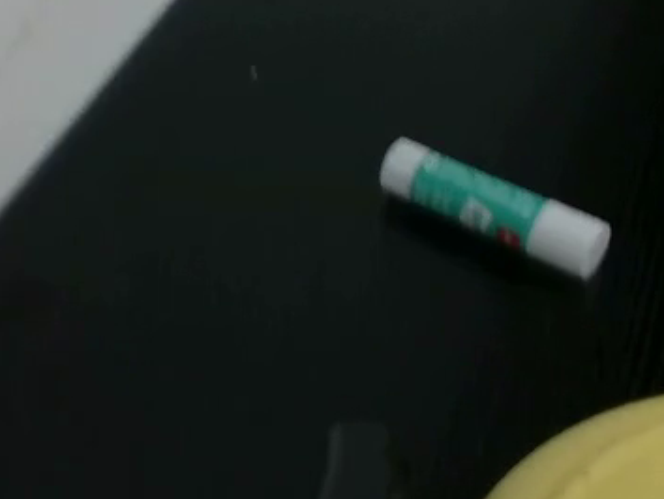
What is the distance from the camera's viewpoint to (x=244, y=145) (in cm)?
53.2

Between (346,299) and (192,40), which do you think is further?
(192,40)

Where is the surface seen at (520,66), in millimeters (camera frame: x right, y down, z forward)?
(89, -87, 545)

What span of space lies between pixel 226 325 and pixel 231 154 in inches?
3.96

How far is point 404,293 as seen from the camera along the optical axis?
465 mm

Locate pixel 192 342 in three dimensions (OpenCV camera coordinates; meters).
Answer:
(-0.056, 0.038, 0.458)

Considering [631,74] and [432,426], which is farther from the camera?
[631,74]

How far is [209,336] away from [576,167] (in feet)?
0.573

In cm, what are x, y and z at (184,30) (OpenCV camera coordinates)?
(-7.7, -11.5, 59.4)

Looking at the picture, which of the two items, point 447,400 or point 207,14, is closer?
point 447,400

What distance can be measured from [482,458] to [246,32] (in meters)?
0.277

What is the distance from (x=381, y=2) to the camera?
0.592 m

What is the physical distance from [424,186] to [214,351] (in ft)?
0.380

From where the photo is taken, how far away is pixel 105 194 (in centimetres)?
52.2

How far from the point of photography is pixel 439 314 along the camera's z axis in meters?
0.456

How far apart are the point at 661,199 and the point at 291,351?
0.548 ft

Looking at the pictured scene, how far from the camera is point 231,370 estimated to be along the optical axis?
0.446 m

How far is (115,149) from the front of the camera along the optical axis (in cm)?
54.2

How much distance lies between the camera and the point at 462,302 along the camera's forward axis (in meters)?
0.459

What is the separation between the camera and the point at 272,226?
49.7 centimetres

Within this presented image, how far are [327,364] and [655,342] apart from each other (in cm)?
12.3
